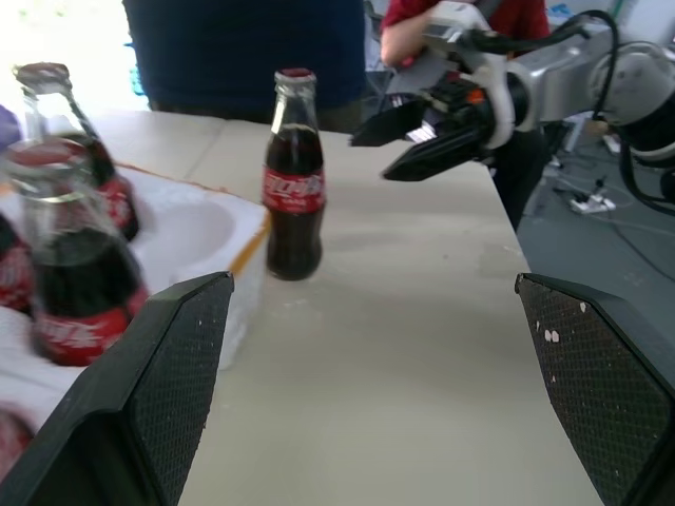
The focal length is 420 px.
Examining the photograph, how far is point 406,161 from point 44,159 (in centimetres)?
22.0

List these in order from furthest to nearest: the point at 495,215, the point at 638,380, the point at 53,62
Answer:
the point at 495,215, the point at 53,62, the point at 638,380

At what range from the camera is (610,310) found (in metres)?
0.07

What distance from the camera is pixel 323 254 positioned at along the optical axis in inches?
16.34

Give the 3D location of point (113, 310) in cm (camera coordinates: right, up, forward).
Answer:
(-10.7, -2.7, 19.8)

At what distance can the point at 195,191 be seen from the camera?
0.31m

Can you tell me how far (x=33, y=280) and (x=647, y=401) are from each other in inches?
8.77

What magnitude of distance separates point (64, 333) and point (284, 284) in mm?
200

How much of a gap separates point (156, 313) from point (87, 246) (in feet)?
0.46

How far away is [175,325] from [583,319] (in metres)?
0.07

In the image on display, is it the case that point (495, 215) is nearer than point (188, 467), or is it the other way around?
point (188, 467)

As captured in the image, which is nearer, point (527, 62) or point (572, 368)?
point (572, 368)

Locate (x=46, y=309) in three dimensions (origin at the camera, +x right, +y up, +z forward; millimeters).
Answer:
(-133, -25, 189)

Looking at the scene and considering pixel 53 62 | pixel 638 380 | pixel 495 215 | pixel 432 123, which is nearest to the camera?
pixel 638 380

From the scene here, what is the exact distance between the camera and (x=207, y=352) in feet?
0.28

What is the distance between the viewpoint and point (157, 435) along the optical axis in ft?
0.21

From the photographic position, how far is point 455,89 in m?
0.32

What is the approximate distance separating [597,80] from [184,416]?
374 millimetres

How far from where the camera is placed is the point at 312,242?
0.37 metres

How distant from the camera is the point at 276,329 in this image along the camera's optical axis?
0.34 metres

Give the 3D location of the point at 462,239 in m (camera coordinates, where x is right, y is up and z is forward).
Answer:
(0.139, 0.016, 0.463)

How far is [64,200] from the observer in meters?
0.17

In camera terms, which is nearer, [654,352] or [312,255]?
[654,352]
